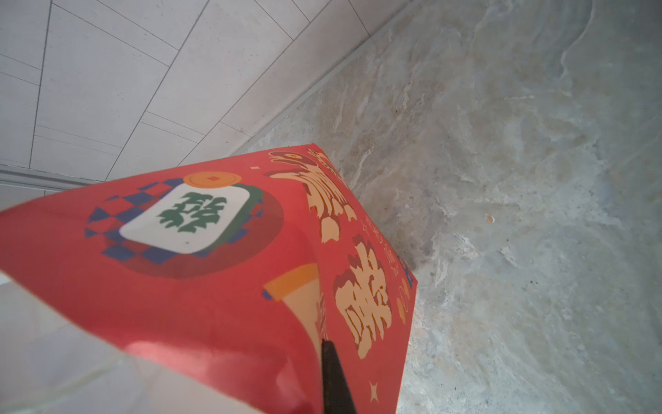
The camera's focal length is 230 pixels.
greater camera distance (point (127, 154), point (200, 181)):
Point (127, 154).
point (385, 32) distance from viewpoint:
36 centimeters.
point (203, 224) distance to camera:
9 centimeters.
